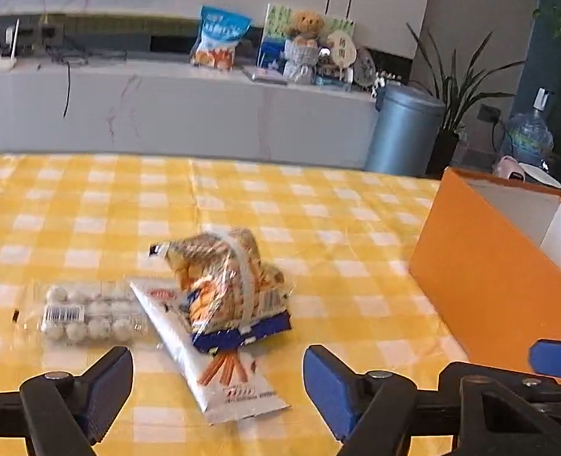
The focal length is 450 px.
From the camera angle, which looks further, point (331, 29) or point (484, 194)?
point (331, 29)

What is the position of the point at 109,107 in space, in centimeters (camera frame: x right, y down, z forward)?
(-57.5, -42.1, 142.3)

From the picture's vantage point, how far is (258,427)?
25.5 cm

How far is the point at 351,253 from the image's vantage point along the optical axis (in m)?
0.457

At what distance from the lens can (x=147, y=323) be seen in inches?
11.48

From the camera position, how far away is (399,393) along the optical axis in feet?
0.313

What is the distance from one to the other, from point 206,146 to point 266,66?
17.01 inches

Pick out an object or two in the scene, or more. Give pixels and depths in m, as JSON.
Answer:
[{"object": "orange box", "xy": [495, 280], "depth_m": 0.332}, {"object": "peanut bag", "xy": [230, 289], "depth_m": 0.281}, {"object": "long white stick-snack packet", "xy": [214, 364], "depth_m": 0.266}]

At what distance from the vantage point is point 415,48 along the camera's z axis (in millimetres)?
1897

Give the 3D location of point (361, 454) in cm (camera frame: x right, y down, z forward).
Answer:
(1.5, 3.9, 7.0)

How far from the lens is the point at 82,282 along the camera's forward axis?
13.03 inches

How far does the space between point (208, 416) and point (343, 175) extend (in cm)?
46.7

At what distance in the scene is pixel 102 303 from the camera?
293 mm

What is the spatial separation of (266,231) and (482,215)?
21.5 centimetres

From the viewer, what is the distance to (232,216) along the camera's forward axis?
472 mm

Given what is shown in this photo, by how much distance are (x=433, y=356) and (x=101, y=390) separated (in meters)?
0.304

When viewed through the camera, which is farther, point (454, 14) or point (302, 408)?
point (454, 14)

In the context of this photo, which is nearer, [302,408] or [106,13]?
[302,408]
